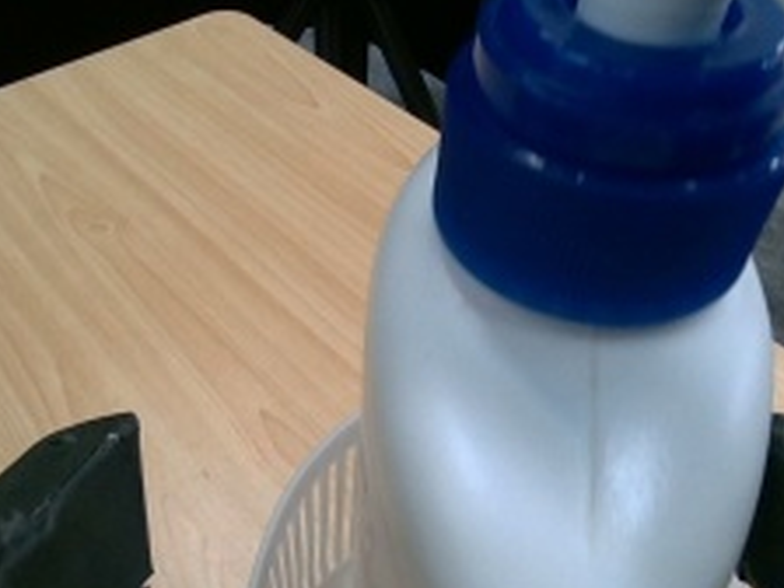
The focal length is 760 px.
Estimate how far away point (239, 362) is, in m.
0.349
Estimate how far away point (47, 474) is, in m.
0.079
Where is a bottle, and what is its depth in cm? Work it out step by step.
Pixel: (572, 351)
Edge pixels: (364, 384), (767, 431)
Span in pixels = √((767 - 364)² + (431 - 384)²) = 406 px
Physical span ≈ 3.8 cm
Depth = focal length · physical span / span in pixels = 760 · 3.8 / 406 = 7.1 cm
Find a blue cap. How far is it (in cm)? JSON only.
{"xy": [621, 145], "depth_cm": 6.6}
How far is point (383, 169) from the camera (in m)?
0.439
